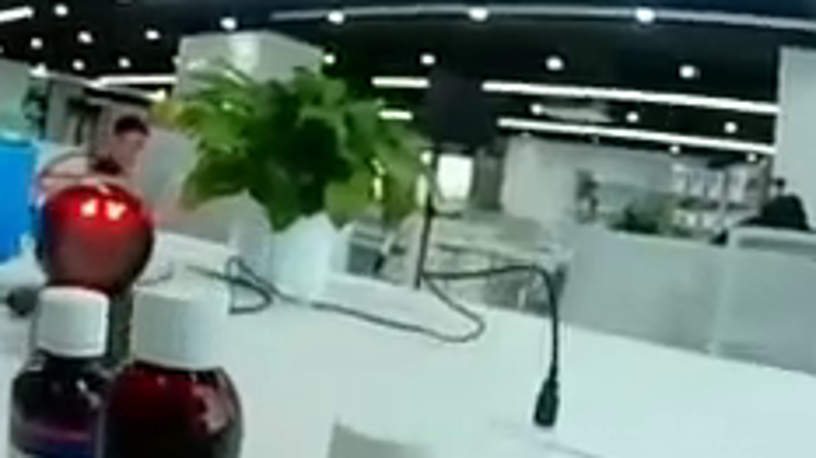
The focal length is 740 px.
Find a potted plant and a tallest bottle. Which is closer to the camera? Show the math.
Potted plant: at (309, 152), depth ~ 93.7 cm
Tallest bottle: at (169, 452), depth ~ 21.2 cm
Depths: 21.2 < 93.7
Closer to the camera: tallest bottle
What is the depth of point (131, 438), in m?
0.213
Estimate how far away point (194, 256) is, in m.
1.280
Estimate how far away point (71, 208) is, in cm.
50.3
